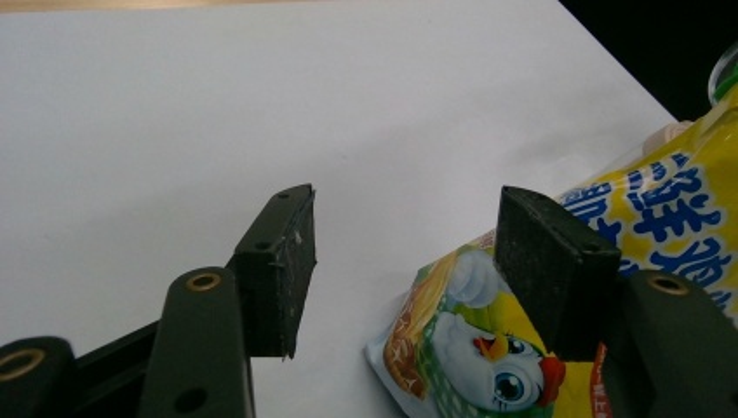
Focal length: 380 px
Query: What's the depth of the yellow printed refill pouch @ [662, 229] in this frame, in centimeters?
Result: 12.0 cm.
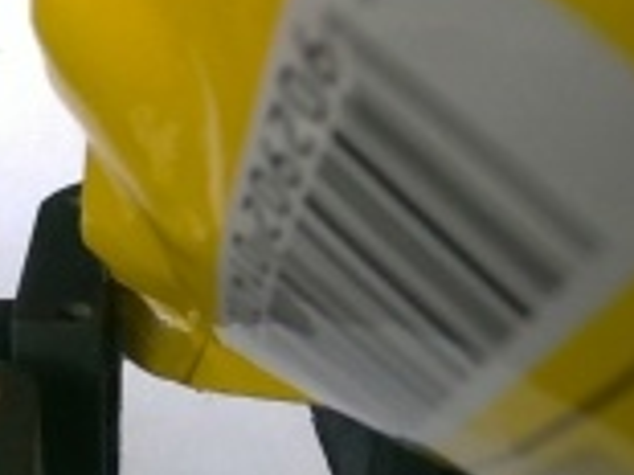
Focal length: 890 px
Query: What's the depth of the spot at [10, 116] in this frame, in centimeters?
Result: 31.0 cm.
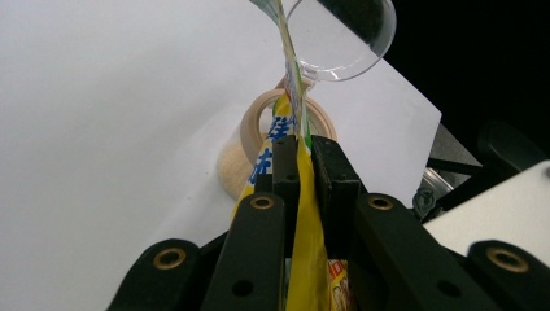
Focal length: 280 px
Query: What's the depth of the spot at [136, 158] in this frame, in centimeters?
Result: 25.3 cm.
